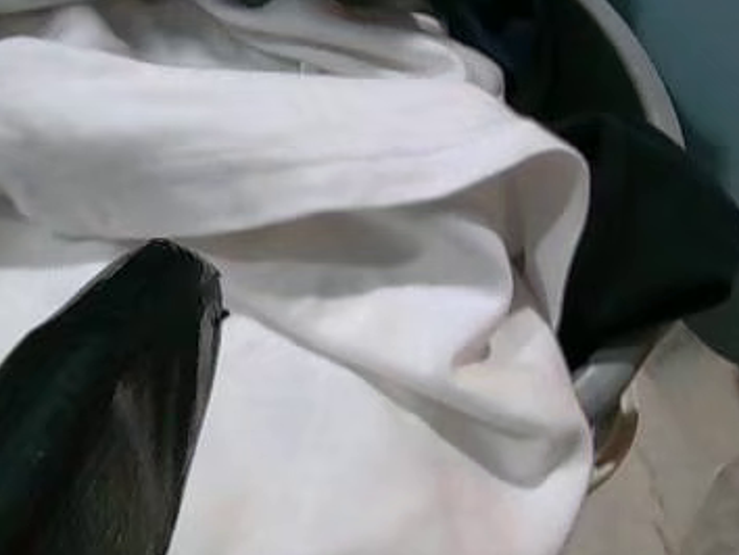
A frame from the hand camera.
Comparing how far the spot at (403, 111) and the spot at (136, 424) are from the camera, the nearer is the spot at (136, 424).
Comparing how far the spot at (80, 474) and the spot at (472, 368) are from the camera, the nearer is the spot at (80, 474).
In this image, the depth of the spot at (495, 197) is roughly 21.0 centimeters.
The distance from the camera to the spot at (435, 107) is 21.8 centimeters.
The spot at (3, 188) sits 20.0 centimeters from the camera.
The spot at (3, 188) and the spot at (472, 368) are 11.9 centimeters apart.
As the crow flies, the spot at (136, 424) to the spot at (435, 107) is 15.6 centimeters.
